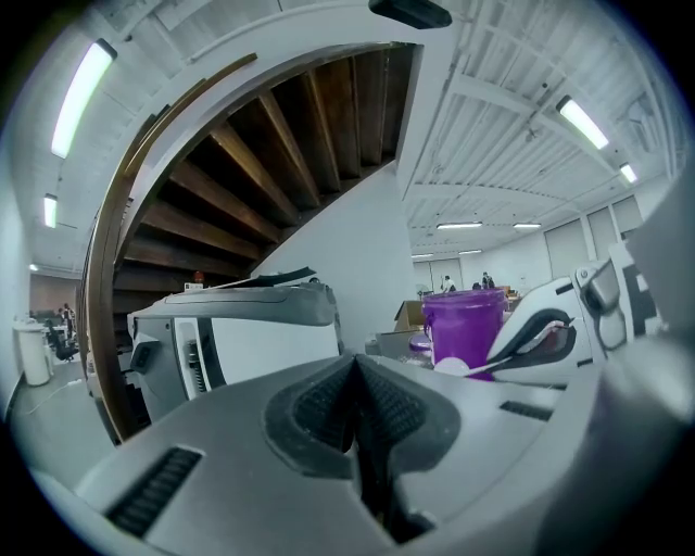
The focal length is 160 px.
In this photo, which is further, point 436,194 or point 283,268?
point 436,194

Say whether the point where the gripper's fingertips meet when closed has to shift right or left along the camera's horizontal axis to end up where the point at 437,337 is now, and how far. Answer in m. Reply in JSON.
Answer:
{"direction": "right", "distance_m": 0.148}

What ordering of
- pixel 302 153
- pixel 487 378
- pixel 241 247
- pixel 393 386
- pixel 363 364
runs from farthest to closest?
pixel 241 247 > pixel 302 153 > pixel 487 378 > pixel 363 364 > pixel 393 386

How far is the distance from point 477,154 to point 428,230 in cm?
223.7

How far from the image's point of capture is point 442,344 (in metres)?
0.256

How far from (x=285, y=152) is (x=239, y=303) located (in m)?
0.998

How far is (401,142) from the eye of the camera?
4.317ft

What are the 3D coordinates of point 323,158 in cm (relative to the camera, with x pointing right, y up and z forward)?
(-21.3, 93.2, 110.8)

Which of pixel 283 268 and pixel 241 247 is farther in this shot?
pixel 283 268

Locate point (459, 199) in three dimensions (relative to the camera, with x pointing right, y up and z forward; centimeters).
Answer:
(205.1, 146.1, 257.3)

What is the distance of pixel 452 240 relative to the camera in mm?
3882

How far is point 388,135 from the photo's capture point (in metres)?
1.324

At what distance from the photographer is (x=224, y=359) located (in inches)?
10.70

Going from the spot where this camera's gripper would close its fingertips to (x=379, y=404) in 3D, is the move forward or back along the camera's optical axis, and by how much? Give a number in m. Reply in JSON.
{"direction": "back", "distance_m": 0.031}

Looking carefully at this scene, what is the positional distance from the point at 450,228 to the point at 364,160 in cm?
297.4

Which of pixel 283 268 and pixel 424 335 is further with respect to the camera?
pixel 283 268

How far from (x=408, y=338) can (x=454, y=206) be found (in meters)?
3.406

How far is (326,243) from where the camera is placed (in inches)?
63.94

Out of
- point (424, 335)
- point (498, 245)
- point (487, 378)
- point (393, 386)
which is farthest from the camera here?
point (498, 245)

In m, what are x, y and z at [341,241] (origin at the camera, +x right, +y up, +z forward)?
(-0.089, 0.359, 1.634)

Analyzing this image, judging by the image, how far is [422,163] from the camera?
5.881 ft

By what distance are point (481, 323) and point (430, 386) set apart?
22.8 cm

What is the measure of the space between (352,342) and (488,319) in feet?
5.084

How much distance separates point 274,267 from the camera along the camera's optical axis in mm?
1597

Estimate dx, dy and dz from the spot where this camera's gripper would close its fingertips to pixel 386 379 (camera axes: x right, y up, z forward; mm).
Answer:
(11, 0, -34)

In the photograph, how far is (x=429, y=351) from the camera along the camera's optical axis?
0.415m

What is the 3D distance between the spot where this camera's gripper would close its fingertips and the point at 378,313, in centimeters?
160.4
